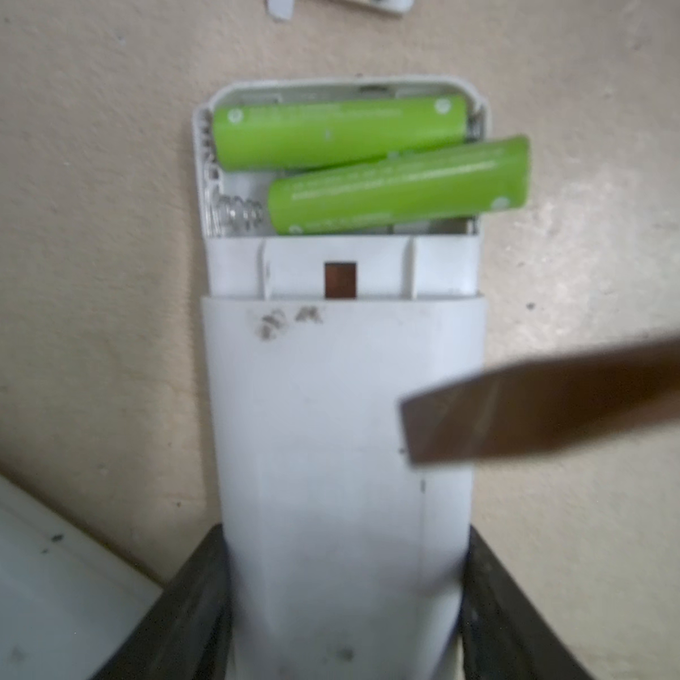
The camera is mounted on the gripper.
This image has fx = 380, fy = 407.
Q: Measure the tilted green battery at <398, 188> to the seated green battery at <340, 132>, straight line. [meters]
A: 0.014
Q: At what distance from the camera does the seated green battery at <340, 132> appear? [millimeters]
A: 65
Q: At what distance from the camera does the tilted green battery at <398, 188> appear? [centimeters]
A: 6.2
